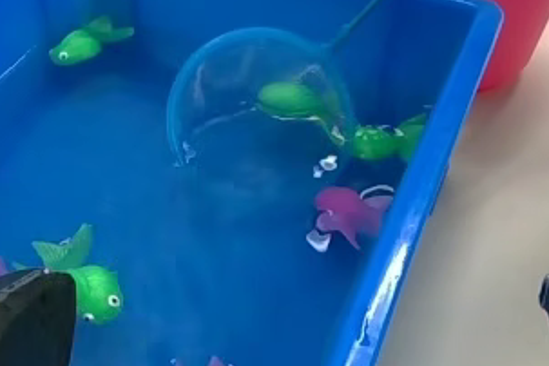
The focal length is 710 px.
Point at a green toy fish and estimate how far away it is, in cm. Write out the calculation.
Position in the image: (84, 42)
Edge pixels: (51, 59), (114, 28)
Size in pixels = √((114 − 51)² + (59 − 28)²) = 70 px
Physical size ≈ 3.0 cm
Depth = focal length × physical size ÷ size in pixels = 710 × 3.0 ÷ 70 = 30.4 cm
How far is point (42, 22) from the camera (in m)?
0.29
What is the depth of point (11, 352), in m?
0.07
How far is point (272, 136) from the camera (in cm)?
28.7
